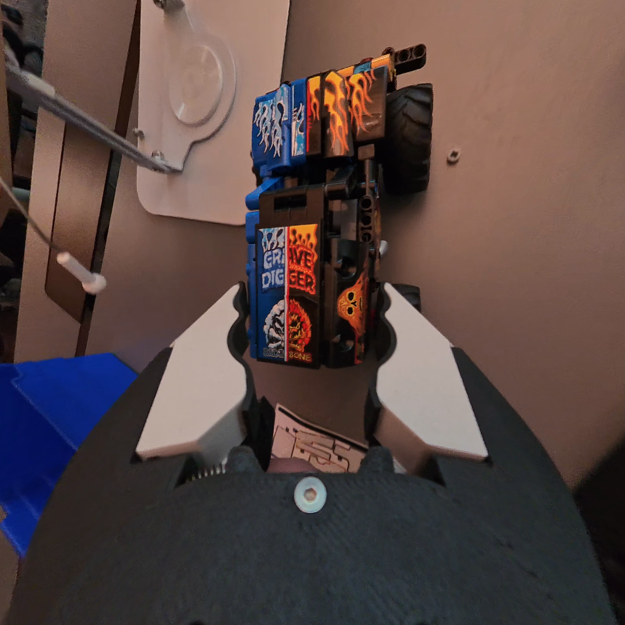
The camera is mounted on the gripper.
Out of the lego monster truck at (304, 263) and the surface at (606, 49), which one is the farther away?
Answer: The surface at (606, 49).
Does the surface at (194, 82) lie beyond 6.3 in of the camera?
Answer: Yes.
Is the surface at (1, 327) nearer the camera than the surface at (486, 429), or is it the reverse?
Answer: The surface at (486, 429).
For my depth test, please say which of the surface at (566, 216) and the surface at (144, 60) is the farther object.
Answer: The surface at (144, 60).
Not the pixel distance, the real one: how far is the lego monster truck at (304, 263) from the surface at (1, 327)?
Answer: 95.2 in.
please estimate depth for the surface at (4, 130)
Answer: 4.5 in.
